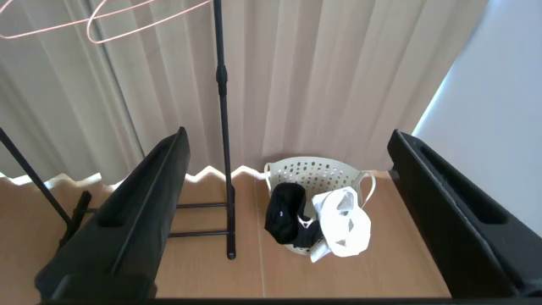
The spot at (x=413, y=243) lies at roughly 4.6 ft from the camera.
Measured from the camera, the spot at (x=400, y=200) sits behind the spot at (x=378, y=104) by 0.8 ft.
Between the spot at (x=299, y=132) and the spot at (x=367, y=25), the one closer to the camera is the spot at (x=367, y=25).
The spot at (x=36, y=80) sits 3.5 ft from the camera.
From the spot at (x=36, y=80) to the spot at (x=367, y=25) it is 4.3 ft.
